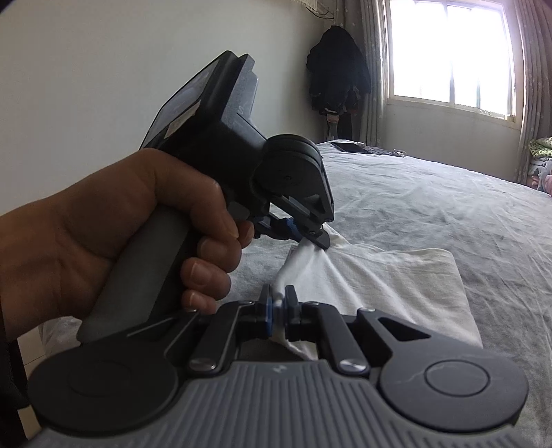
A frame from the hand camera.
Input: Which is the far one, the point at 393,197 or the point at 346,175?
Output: point at 346,175
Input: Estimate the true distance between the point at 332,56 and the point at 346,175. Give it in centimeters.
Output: 199.5
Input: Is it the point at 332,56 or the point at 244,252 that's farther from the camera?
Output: point at 332,56
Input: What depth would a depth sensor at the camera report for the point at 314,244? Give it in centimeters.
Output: 24.2
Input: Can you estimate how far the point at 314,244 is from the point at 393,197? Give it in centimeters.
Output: 38.2
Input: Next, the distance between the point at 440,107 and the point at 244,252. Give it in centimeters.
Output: 256.8
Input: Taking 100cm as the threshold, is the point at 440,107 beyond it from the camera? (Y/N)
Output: Y.
